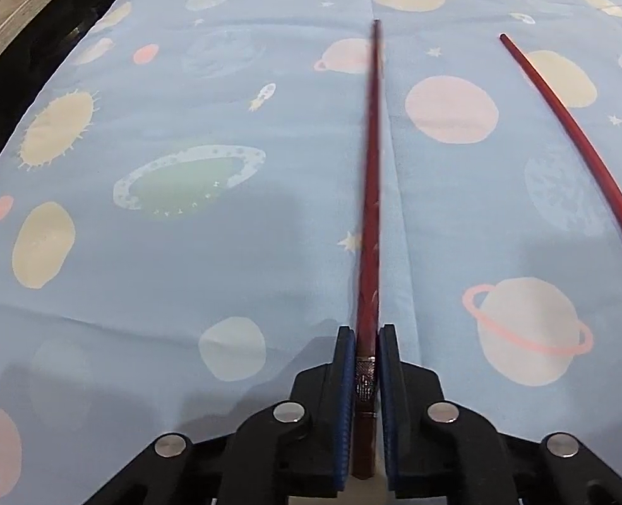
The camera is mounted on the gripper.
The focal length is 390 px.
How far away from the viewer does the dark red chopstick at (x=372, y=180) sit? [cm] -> About 15.8 centimetres.
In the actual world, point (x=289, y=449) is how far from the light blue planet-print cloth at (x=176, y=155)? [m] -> About 0.149 metres.
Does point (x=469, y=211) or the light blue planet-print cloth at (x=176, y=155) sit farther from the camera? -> The light blue planet-print cloth at (x=176, y=155).
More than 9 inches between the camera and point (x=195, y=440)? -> Nope.
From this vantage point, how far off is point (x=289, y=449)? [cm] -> About 7.3 centimetres.
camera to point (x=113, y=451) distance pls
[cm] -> About 11.9 centimetres.
